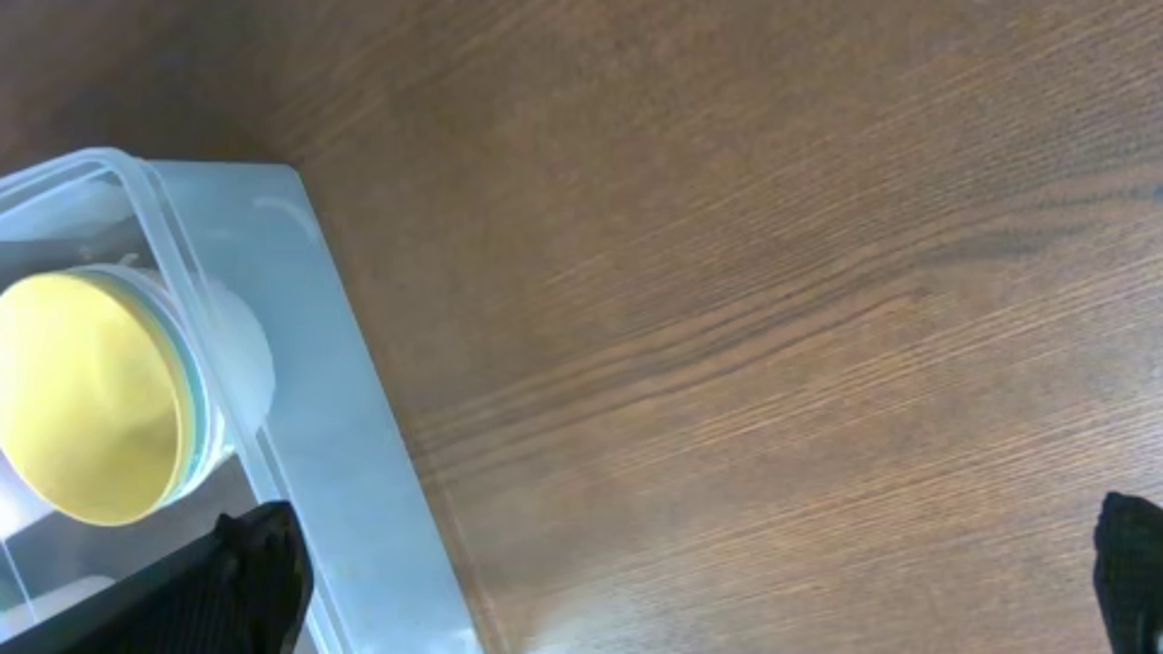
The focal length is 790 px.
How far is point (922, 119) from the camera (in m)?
0.301
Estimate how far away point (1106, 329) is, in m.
0.295
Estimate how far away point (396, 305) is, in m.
0.383
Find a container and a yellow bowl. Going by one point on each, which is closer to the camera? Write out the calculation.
Container: at (194, 225), depth: about 30.8 cm
Yellow bowl: at (80, 372), depth: about 35.6 cm
Compare the depths: 30.8 < 35.6
Answer: container
